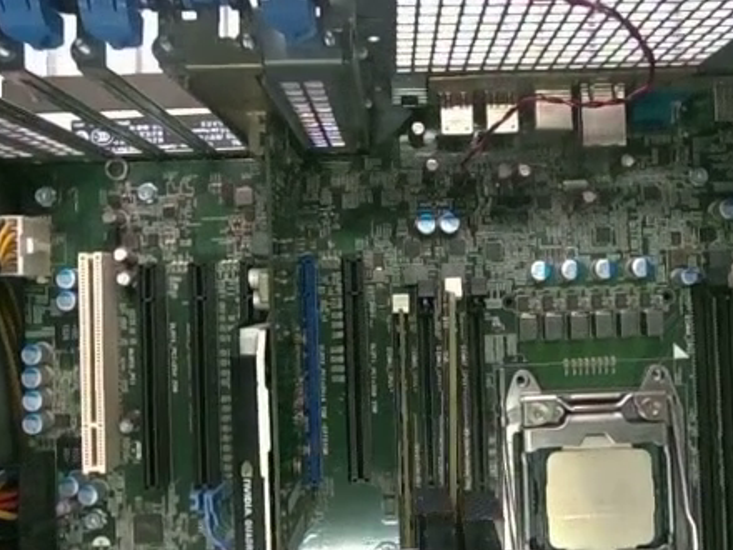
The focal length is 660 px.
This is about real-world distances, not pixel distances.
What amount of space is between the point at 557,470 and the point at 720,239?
118 millimetres

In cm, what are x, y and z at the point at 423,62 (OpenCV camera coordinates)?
(2.0, -7.3, 22.5)

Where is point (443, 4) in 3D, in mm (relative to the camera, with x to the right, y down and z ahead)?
(21, -73, 176)

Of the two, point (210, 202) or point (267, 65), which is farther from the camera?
point (210, 202)

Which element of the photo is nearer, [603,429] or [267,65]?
[267,65]

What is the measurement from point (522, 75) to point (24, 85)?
0.16 metres

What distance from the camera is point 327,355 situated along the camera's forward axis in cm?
27.2

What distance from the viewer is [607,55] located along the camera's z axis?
0.22 metres

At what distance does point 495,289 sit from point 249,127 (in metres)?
0.12

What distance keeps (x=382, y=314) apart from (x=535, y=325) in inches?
2.45

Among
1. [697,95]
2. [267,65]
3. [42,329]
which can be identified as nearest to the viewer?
[267,65]

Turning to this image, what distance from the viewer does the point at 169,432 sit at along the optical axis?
0.895ft

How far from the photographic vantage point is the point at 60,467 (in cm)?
27.1

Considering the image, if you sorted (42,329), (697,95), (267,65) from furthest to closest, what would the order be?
(42,329)
(697,95)
(267,65)

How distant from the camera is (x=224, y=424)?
10.67 inches

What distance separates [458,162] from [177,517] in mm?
184

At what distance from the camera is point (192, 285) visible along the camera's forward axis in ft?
0.90

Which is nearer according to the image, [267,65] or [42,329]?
[267,65]

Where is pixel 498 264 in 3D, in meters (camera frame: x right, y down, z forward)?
(0.055, -0.005, 0.270)

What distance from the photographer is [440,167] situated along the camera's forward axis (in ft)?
0.89

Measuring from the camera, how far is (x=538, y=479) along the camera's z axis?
10.32 inches

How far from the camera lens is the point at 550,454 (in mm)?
261

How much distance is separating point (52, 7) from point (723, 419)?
0.27 meters
